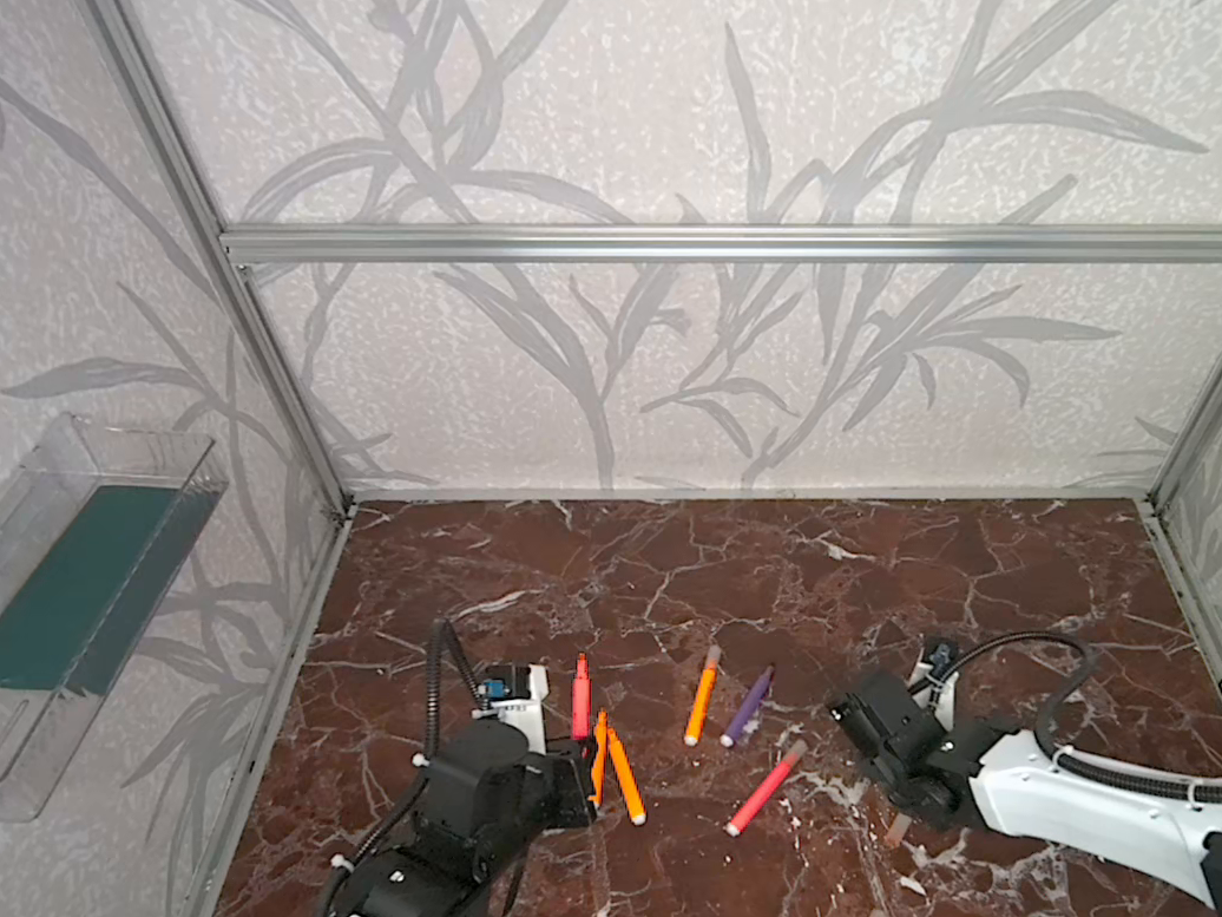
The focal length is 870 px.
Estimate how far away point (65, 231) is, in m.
0.77
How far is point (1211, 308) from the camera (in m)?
1.06
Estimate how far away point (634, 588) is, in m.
1.14
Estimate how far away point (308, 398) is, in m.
1.13
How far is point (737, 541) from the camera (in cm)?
118.8
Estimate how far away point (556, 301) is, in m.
1.05
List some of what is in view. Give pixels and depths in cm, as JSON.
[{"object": "aluminium frame horizontal bar", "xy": [240, 242], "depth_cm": 95.5}]
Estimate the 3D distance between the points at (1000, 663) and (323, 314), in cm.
92.6
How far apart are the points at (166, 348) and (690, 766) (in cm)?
71.4
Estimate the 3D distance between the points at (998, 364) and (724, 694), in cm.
55.3
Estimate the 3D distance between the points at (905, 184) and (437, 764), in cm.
76.4
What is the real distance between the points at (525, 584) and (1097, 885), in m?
0.75
